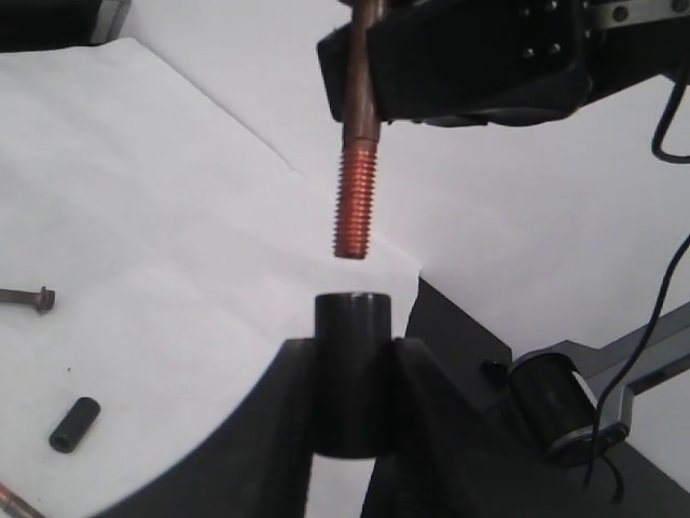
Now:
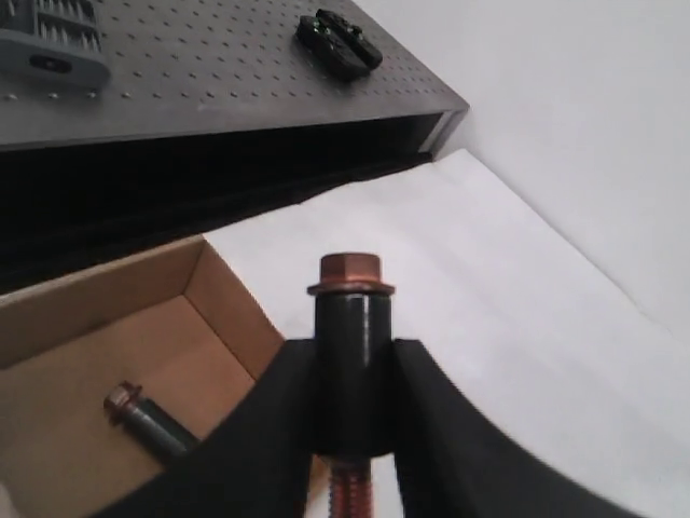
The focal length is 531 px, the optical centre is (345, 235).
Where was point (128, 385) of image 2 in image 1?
out of view
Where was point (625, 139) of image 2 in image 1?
[254, 21]
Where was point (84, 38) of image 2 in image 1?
out of view
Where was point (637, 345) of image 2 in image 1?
[274, 185]
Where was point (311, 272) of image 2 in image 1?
out of view
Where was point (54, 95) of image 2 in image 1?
out of view
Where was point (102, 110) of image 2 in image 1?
out of view
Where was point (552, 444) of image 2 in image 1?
[152, 235]
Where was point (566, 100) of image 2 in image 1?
out of view
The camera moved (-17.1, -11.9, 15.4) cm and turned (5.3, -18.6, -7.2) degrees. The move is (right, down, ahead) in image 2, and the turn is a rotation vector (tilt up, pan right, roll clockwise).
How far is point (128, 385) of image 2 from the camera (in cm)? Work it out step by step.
Same point in image 1: out of view, so can't triangulate
Depth by eye ≈ 26.3 cm
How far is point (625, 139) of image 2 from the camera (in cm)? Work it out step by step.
Same point in image 1: (254, 21)
Lens distortion: small
With the camera's turn undone = (254, 21) rotated by (-5.3, 18.6, 7.2) degrees = (452, 77)
Parallax in x = 452 - 625 = -173 px
Pixels from centre = 452 - 345 = 107 px
Depth = (focal length × move right - pixels from centre × move ahead) / parallax = (531 × (-17.1) - 107 × 15.4) / (-173) = (-9080.1 - 1647.8) / (-173) = -10727.9 / (-173) = 62.0 cm
